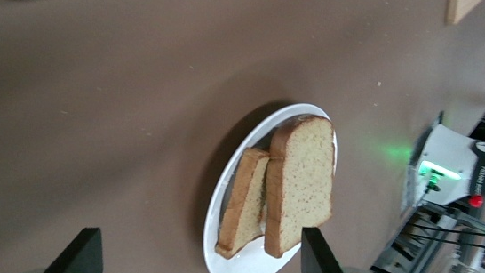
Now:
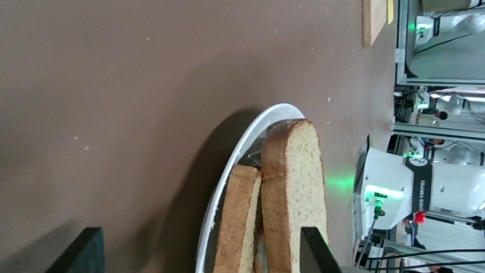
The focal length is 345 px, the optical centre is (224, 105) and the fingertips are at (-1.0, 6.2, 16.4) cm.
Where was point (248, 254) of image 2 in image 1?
[253, 205]
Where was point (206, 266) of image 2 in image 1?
[222, 206]
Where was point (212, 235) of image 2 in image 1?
[228, 189]
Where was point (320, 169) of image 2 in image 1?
[330, 153]
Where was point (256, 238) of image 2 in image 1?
[263, 195]
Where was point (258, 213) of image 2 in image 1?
[265, 180]
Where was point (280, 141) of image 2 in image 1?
[284, 135]
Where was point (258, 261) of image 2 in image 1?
[264, 210]
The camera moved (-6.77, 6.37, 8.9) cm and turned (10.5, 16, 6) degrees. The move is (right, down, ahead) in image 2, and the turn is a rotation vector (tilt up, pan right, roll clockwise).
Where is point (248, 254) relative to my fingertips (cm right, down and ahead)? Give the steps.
In image 1: (253, 205)
Lens distortion: small
With the camera's turn undone = (253, 205) rotated by (-10.5, -16, -6) degrees = (169, 281)
Shift in x = 169 − 248 = -79 px
Pixels from centre = 169 − 224 = -55 px
Depth = (focal length × move right − pixels from centre × move ahead) ÷ shift = (345 × (-6.77) − (-55) × 8.9) ÷ (-79) = (-2335.65 − (-489.5)) ÷ (-79) = -1846.15 ÷ (-79) = 23.4 cm
Right of the camera = (x − centre x) × depth ÷ focal length = (248 − 224) × 23.4 ÷ 345 = 1.6 cm
Down from the camera = (y − centre y) × depth ÷ focal length = (254 − 105) × 23.4 ÷ 345 = 10.1 cm
From the fingertips = (right, down, depth) − fingertips = (1.6, 10.1, 23.4) − (-1.0, 6.2, 16.4) = (2.6, 3.9, 7.0) cm
Between the fingers? no
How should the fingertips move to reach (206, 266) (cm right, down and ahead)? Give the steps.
In image 1: (222, 206)
Lens distortion: small
With the camera's turn undone = (222, 206) rotated by (-10.5, -16, -6) degrees = (134, 290)
Shift in x = 134 − 206 = -72 px
Pixels from centre = 134 − 224 = -90 px
Depth = (focal length × move right − pixels from centre × move ahead) ÷ shift = (345 × (-6.77) − (-90) × 8.9) ÷ (-72) = (-2335.65 − (-801)) ÷ (-72) = -1534.65 ÷ (-72) = 21.3 cm
Right of the camera = (x − centre x) × depth ÷ focal length = (206 − 224) × 21.3 ÷ 345 = -1.1 cm
Down from the camera = (y − centre y) × depth ÷ focal length = (266 − 105) × 21.3 ÷ 345 = 9.9 cm
From the fingertips = (right, down, depth) − fingertips = (-1.1, 9.9, 21.3) − (-1.0, 6.2, 16.4) = (-0.1, 3.7, 4.9) cm
Between the fingers? no
